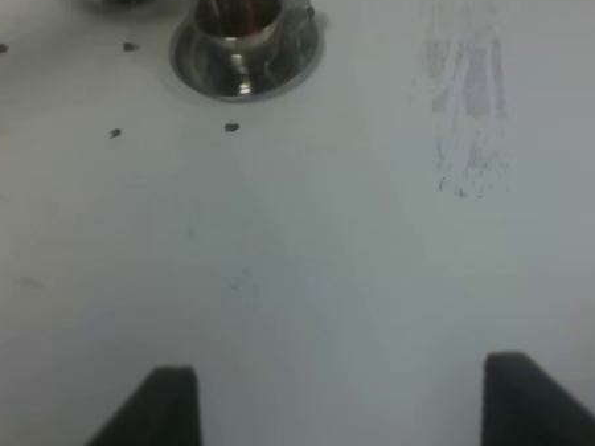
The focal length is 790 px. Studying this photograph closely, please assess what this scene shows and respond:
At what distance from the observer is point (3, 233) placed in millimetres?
435

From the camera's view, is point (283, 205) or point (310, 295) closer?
point (310, 295)

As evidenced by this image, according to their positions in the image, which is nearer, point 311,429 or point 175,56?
point 311,429

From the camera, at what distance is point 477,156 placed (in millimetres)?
431

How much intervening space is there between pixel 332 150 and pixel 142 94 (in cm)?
12.8

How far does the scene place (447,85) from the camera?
464mm

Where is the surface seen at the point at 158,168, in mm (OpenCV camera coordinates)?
(-79, -31, 451)

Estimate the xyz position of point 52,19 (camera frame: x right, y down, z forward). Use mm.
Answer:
(-166, -138, 539)

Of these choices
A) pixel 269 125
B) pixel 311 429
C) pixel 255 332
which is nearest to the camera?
pixel 311 429

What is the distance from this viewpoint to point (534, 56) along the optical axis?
469 millimetres

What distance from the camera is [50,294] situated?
40.9cm

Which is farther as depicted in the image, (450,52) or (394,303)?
(450,52)

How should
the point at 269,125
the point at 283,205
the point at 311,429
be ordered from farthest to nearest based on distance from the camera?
the point at 269,125, the point at 283,205, the point at 311,429

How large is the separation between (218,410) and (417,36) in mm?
261

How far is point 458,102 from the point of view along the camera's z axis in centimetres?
45.5

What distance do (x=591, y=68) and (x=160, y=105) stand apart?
0.254 m

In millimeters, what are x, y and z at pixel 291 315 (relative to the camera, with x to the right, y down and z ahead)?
(-3, 45, 388)

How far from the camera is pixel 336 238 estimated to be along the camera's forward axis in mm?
411

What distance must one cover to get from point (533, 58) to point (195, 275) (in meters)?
0.236

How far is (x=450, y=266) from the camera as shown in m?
0.394

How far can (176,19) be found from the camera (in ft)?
1.721

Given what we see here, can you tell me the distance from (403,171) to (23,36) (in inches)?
10.90

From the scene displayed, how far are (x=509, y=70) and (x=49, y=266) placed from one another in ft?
0.921
